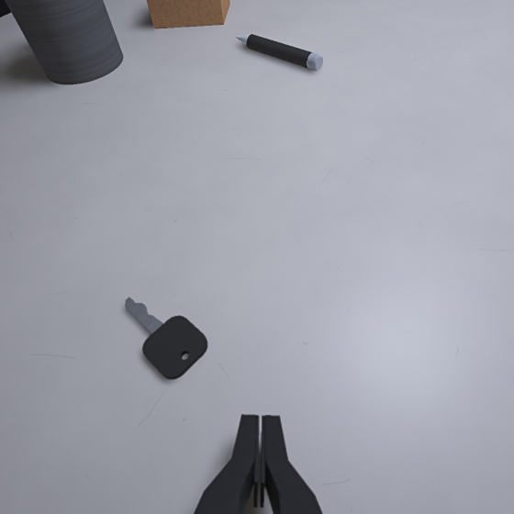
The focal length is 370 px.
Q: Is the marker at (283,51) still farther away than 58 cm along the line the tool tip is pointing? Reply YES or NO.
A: NO
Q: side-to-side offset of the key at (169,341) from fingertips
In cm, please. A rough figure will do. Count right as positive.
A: -4
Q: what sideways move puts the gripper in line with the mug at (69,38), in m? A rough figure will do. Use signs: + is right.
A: -0.16
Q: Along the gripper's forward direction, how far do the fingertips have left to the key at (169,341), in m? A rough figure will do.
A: 0.04
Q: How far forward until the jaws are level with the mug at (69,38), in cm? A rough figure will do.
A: 23
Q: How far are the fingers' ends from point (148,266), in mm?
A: 107
